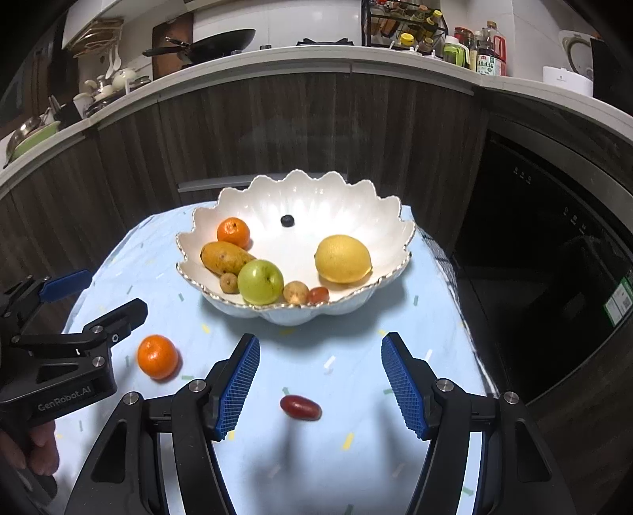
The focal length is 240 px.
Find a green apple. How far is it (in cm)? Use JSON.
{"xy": [260, 281], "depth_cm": 23.2}
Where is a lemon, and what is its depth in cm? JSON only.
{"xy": [343, 258], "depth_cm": 24.7}
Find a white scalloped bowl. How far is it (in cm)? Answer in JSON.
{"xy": [245, 198], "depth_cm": 35.9}
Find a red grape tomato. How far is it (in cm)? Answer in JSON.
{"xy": [300, 407], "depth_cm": 17.2}
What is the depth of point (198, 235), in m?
0.289
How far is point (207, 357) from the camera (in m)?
0.218
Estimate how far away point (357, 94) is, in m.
0.507
